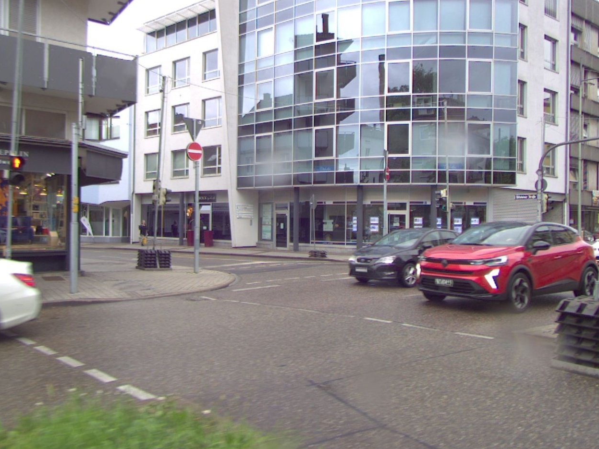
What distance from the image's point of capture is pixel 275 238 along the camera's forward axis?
94.3ft

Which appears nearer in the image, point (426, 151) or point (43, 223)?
point (43, 223)

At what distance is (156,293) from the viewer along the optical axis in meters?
10.4

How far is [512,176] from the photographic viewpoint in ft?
89.9

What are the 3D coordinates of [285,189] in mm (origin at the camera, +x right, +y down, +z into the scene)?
(-886, -2000, 28099)

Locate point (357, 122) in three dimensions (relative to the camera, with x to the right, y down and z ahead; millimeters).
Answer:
(2922, -5098, 25018)

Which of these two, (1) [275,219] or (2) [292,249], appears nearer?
(2) [292,249]

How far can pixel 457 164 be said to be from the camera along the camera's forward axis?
24854 millimetres

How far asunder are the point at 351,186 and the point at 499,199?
314 inches

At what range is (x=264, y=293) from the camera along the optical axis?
10.5 m

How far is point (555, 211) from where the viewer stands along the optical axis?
31.6m

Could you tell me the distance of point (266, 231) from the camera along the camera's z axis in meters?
30.2

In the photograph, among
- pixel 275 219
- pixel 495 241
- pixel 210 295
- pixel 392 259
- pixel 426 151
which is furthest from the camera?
pixel 275 219

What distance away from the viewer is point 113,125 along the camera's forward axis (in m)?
35.6

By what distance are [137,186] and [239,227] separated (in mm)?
9937

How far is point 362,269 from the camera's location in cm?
1259

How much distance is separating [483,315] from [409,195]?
18191mm

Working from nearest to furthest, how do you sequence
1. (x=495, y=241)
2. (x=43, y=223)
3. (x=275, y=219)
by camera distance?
(x=495, y=241) < (x=43, y=223) < (x=275, y=219)

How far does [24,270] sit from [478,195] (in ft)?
79.2

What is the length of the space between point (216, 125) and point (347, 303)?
74.7ft

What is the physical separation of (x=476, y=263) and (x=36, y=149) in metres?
9.11

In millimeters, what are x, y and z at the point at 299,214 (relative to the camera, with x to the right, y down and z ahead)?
(-74, -643, 32409)

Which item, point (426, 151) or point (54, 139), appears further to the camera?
point (426, 151)
